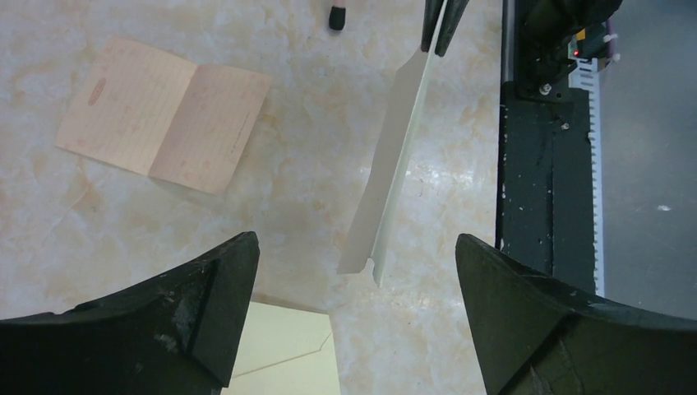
the tan-brown creased ruled sheet measured width ... 14 cm
the tan-brown creased ruled sheet distance from viewpoint ... 39 cm
